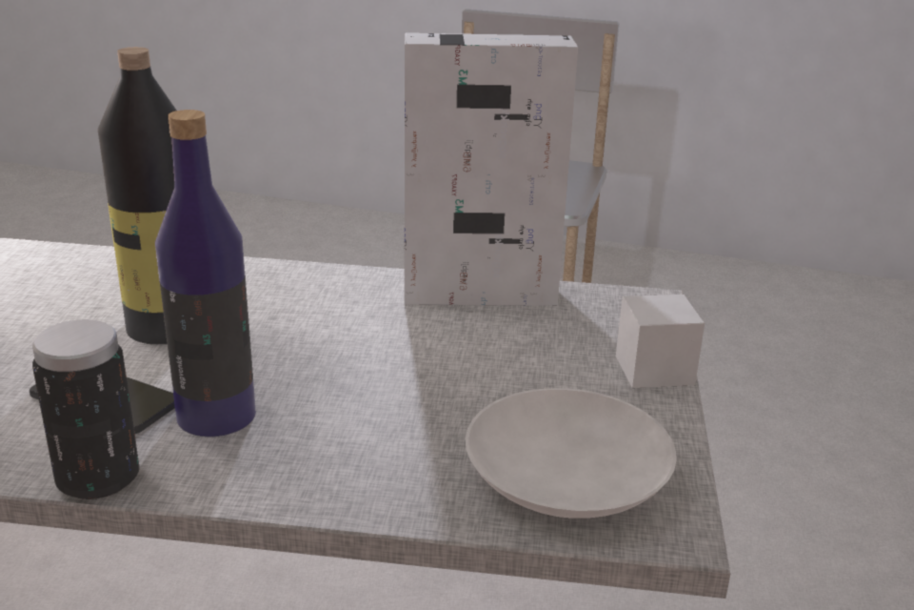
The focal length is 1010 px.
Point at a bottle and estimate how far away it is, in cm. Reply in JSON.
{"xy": [204, 293], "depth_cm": 88.7}
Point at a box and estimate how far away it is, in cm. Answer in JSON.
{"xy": [659, 340], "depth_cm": 102.8}
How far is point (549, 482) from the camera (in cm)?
89.9
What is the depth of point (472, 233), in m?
1.17
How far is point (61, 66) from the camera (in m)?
3.78
